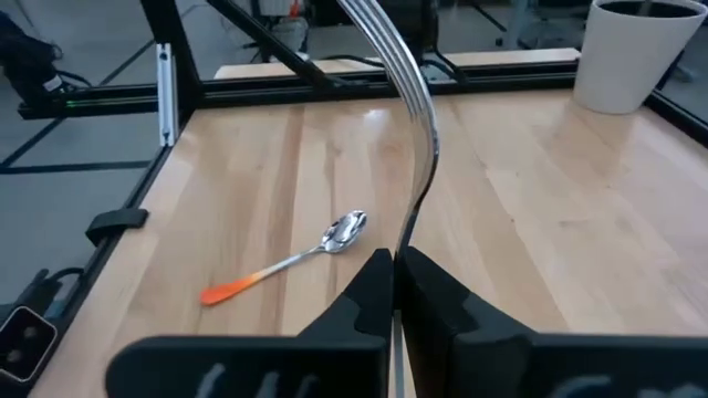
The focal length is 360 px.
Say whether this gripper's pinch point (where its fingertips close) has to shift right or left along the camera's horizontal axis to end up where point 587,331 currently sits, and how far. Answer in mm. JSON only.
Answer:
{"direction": "right", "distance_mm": 171}

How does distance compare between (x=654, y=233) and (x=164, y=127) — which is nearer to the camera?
(x=654, y=233)

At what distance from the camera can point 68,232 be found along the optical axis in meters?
1.660

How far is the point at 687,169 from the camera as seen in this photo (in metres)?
0.421

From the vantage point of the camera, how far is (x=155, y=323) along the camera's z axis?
29.6 cm

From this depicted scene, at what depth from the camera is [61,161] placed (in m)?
2.083

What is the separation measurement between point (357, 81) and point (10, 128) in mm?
2990

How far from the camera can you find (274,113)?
56.1 cm

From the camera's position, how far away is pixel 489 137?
487 millimetres

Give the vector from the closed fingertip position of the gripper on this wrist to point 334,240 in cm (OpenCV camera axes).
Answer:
(-3.2, 2.0, 24.2)

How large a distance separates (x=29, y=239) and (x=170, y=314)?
75.05 inches

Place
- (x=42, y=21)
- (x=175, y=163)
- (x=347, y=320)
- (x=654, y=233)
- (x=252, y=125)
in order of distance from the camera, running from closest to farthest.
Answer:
(x=347, y=320) < (x=654, y=233) < (x=175, y=163) < (x=252, y=125) < (x=42, y=21)

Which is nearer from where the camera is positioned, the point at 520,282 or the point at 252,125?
the point at 520,282

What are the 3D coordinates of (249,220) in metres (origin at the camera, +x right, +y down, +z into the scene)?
(-0.115, 0.021, 0.385)

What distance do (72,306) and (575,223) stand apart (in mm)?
482

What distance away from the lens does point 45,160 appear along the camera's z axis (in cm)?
209.8

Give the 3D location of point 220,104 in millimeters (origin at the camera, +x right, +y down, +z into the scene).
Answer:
(-222, -157, 581)

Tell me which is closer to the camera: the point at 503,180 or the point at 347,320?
the point at 347,320

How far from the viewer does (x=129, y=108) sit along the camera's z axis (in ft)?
1.915

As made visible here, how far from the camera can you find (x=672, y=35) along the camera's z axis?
1.447 feet

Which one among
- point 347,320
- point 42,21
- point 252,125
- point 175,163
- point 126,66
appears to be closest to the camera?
point 347,320

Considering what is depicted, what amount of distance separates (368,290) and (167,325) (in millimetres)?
285

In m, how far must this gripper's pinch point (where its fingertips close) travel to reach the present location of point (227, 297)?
0.247

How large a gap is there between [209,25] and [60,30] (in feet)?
4.939

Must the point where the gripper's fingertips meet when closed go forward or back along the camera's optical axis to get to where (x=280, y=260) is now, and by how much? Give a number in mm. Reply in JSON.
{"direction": "forward", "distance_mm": 234}

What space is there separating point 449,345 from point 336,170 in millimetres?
394

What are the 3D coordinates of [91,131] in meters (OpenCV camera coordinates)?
(-1.755, -0.462, 2.341)
